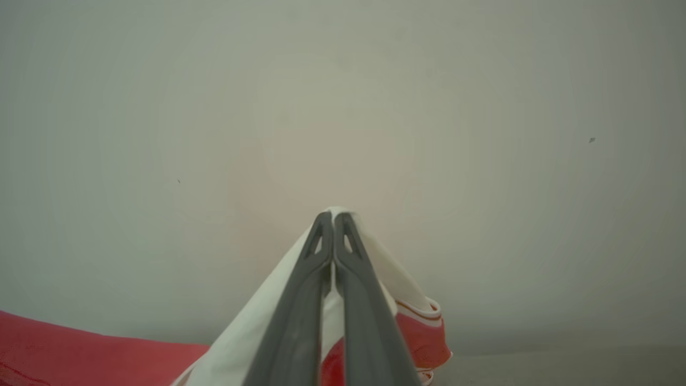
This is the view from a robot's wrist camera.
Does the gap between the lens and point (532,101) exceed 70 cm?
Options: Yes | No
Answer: No
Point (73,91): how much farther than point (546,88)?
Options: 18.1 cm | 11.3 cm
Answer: 11.3 cm
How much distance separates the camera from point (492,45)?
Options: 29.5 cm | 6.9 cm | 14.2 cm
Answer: 29.5 cm
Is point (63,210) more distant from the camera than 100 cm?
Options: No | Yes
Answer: No
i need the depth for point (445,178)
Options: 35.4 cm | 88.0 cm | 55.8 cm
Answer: 35.4 cm
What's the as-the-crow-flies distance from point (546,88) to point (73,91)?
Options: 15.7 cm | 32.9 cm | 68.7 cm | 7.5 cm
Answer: 68.7 cm
